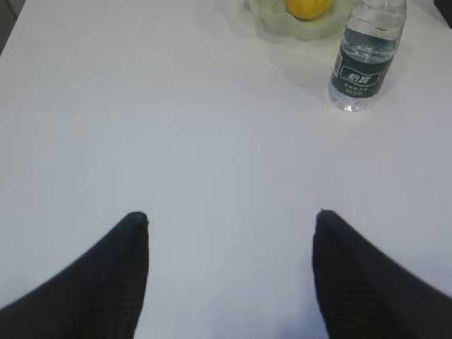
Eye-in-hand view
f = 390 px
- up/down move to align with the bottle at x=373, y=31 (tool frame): 0.030 m up
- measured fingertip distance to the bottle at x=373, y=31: 0.347 m
